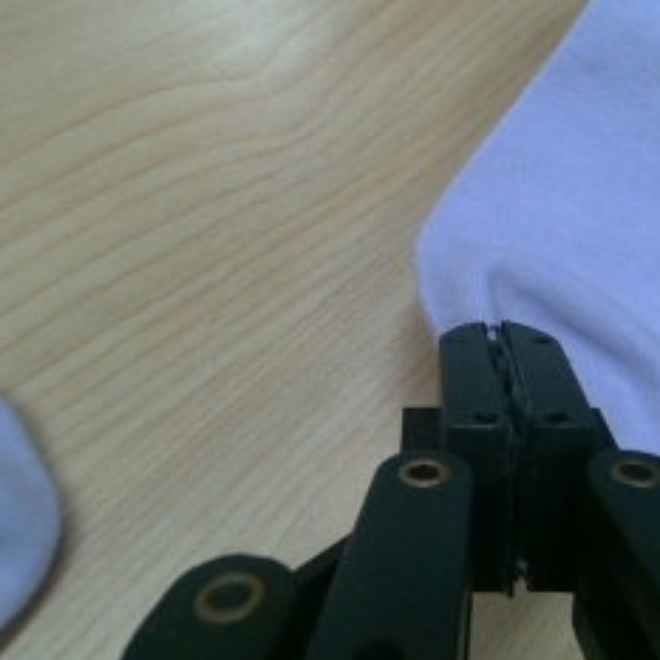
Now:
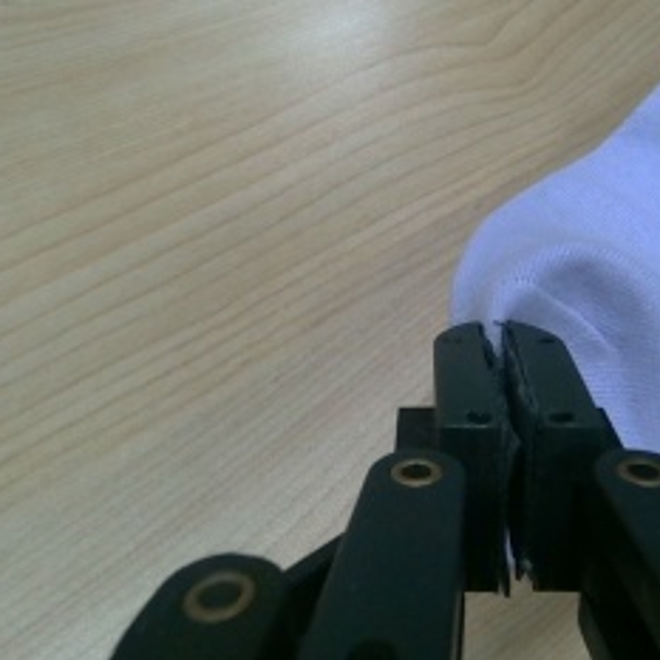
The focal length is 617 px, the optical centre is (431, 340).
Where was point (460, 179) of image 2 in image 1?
[196, 278]
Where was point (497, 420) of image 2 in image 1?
on the gripper
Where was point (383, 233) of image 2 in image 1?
[74, 374]
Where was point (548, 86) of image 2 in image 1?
[333, 128]
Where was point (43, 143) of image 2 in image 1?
out of view
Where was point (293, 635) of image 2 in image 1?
on the gripper
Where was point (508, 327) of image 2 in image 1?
on the gripper
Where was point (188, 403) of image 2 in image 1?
out of view
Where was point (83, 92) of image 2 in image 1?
out of view
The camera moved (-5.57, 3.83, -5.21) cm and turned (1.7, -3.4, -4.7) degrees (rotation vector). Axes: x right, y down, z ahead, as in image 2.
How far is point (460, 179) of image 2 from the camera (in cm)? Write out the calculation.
Same point in image 1: (196, 278)
Lens distortion: small
Without the rotation = (196, 278) rotated by (-1.7, 3.4, 4.7) degrees = (243, 280)
Disparity in x = 243 - 460 = -217 px
Pixels from centre = 243 - 431 = -188 px
Depth = (focal length · move right - pixels from centre · move ahead) / disparity = (617 · (-5.57) - (-188) · (-5.21)) / (-217) = (-3436.69 - 979.48) / (-217) = -4416.17 / (-217) = 20.4 cm
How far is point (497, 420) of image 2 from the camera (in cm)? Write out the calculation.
Same point in image 1: it moves with the camera, so can't triangulate
Estimated depth ≈ 7.8 cm
